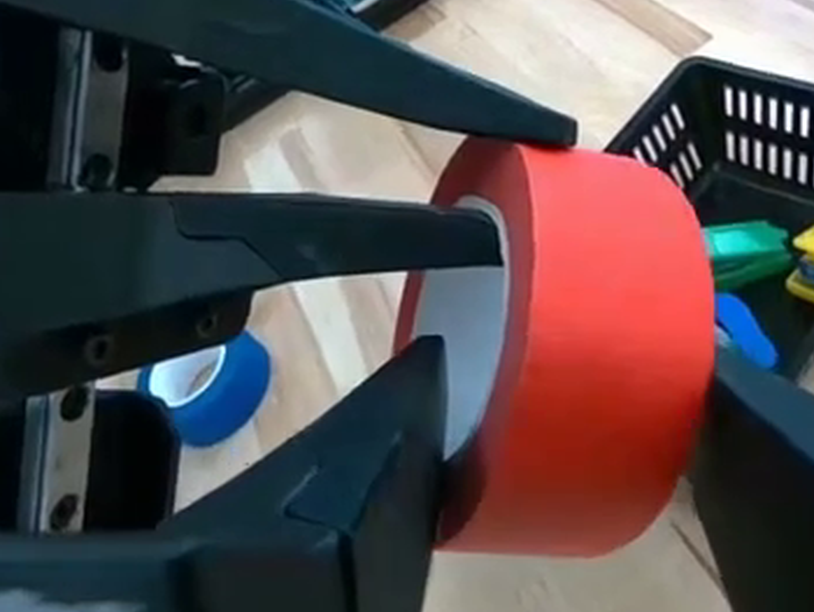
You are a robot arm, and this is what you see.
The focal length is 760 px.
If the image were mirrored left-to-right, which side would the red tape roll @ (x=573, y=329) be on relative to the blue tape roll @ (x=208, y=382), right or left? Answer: left
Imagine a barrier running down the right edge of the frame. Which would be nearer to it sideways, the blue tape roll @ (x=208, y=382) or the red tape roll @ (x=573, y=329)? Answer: the red tape roll
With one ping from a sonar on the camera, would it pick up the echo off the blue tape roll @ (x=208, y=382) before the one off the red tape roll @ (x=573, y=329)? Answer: no
